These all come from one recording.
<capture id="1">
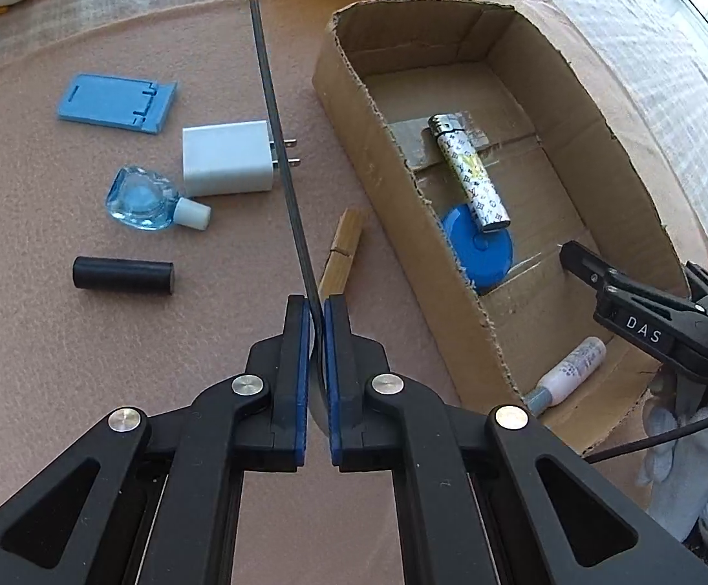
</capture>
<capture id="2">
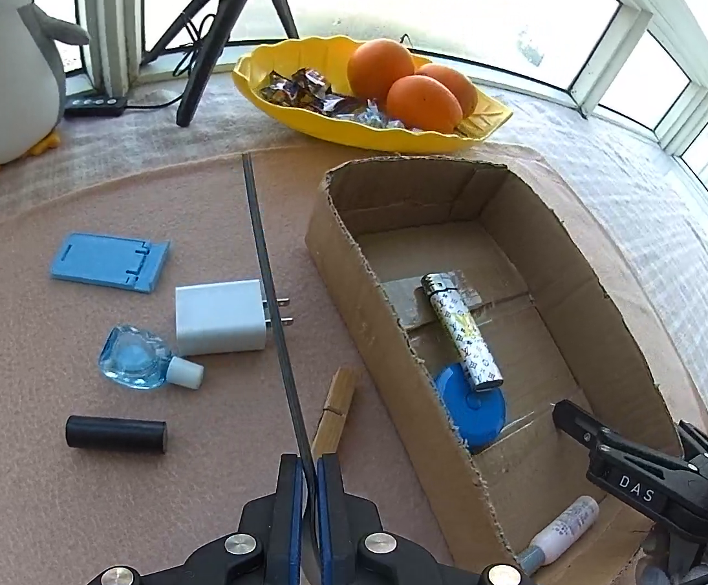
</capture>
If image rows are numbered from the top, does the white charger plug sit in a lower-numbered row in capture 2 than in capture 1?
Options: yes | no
no
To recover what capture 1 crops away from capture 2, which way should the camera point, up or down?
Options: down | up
up
